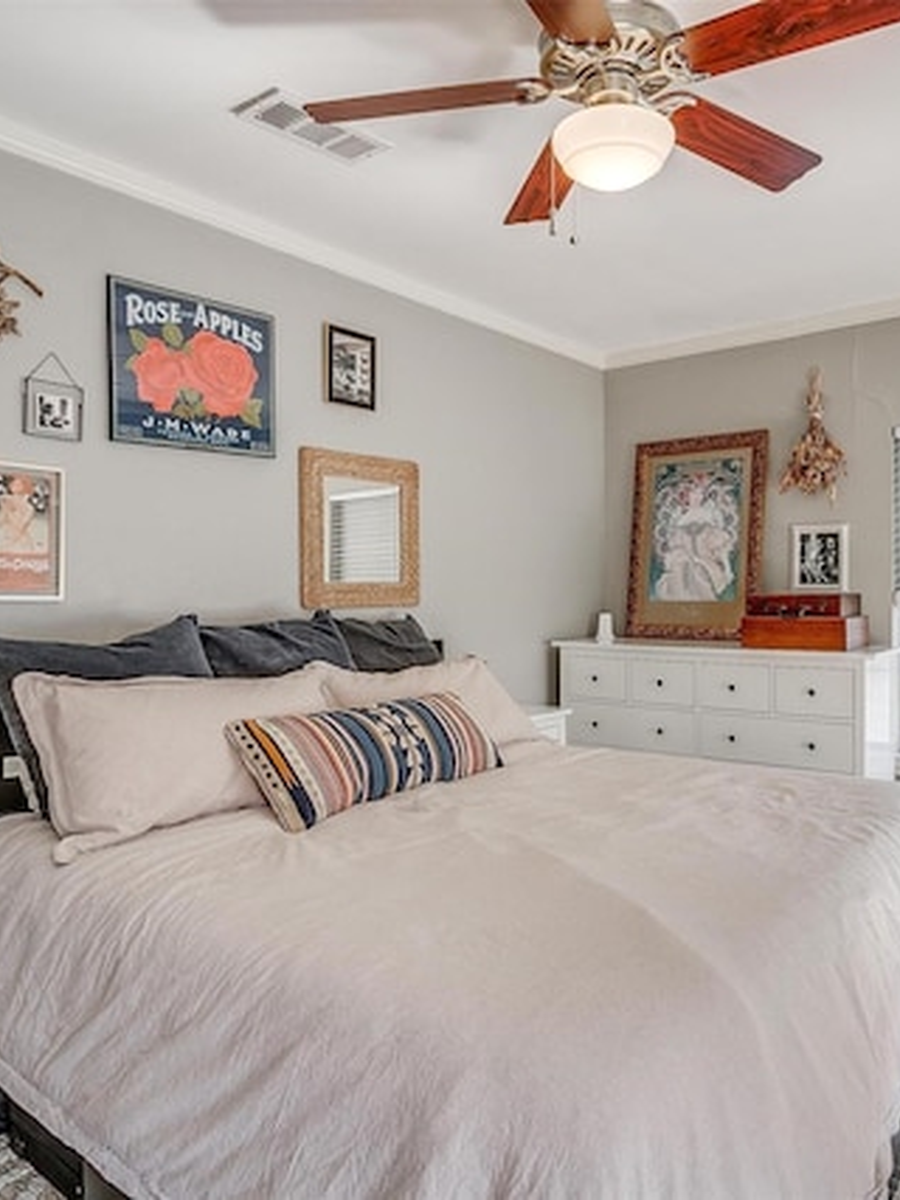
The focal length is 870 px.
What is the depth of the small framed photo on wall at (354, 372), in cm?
343.4
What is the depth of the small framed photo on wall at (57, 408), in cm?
256.4
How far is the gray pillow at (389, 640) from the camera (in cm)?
314.5
